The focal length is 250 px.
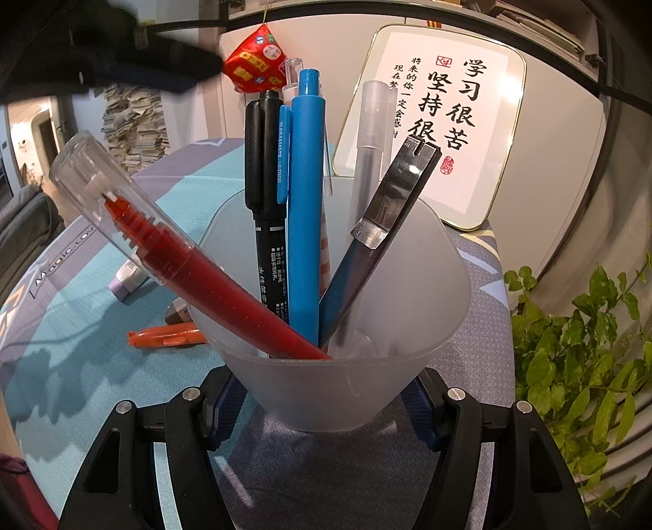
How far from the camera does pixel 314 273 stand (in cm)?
7.6

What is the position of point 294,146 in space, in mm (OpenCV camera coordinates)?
(-8, -37, 63)

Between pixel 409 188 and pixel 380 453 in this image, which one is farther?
pixel 380 453

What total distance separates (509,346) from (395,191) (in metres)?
0.149

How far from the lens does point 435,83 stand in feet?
0.627

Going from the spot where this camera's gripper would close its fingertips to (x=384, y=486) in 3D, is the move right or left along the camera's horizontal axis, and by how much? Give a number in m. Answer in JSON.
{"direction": "right", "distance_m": 0.027}

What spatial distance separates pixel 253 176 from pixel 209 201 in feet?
0.739

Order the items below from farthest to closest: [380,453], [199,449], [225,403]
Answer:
[380,453]
[225,403]
[199,449]

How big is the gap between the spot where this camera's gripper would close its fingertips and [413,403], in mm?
57

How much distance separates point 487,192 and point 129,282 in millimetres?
332

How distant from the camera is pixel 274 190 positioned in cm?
7.0

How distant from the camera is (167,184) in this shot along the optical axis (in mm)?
300

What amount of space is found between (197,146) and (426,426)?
1.861ft

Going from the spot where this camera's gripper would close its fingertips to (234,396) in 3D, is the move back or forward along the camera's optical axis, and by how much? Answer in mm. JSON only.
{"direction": "back", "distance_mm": 46}

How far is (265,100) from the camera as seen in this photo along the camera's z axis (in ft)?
0.202

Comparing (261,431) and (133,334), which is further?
(133,334)

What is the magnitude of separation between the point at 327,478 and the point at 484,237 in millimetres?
252

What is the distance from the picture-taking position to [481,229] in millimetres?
229

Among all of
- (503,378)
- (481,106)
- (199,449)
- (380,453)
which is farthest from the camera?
(481,106)

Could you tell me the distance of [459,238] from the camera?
21.9 centimetres

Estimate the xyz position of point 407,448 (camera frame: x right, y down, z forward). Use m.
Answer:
(0.041, 0.084, 0.099)

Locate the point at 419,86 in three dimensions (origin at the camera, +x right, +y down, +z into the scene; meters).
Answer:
(0.105, -0.213, 0.202)

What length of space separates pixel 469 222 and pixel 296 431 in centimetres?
23.4

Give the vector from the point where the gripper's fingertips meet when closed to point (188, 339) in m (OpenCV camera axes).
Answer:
(-0.082, 0.000, 0.002)

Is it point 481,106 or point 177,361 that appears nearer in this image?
point 177,361

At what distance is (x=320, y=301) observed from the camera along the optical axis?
0.275 ft

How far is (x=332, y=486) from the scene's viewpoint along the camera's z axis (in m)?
0.086
